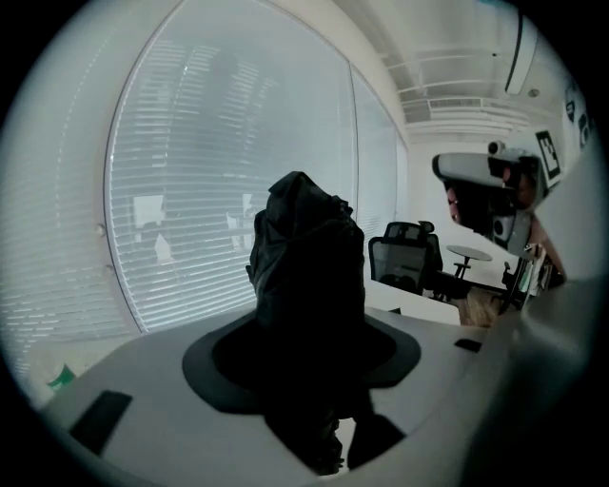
I'm wondering how far the point at (177, 212) is from the point at (398, 283).
(A) 263.6 cm
(B) 141.2 cm
(B)

The point at (396, 253) — depth?
(A) 198.1 cm
(B) 105.8 cm
(B)

In this picture, how far from the camera is the point at (423, 211)?
(A) 118.5 cm
(B) 60.7 cm
(C) 231.2 cm
(C)

What depth does the camera see the point at (398, 283) at?
(A) 43.2 cm
(B) 67.4 cm
(C) 105.1 cm
(C)

What's the additional depth of the point at (367, 218) compared with the point at (177, 212)?
(A) 145.1 cm
(B) 74.1 cm
(B)

Distance, the point at (396, 253) to the point at (412, 142)?
(A) 515.7 cm
(B) 162.7 cm
(C) 91.4 cm
(D) 289.6 cm
(D)

